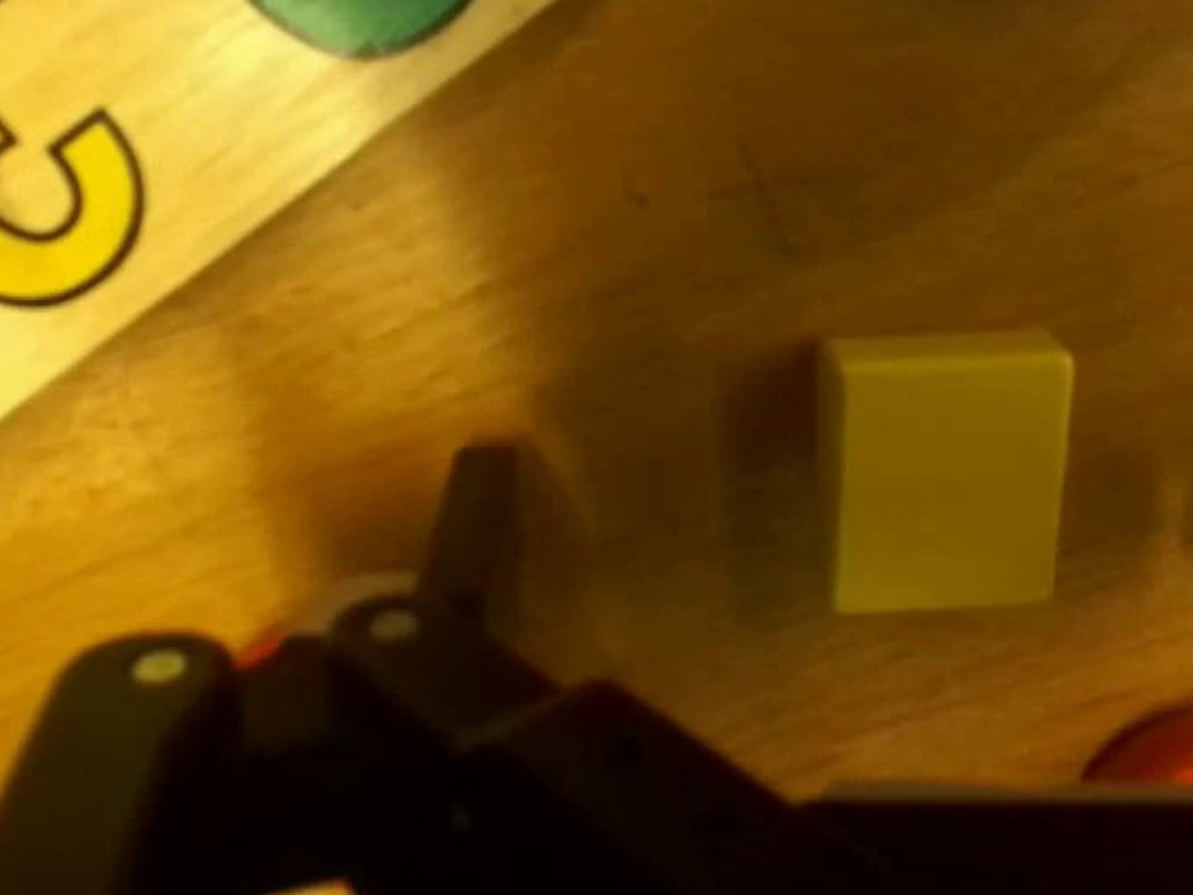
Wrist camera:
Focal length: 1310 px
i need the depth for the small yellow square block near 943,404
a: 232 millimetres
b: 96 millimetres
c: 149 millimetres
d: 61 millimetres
c
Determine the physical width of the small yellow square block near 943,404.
28 millimetres
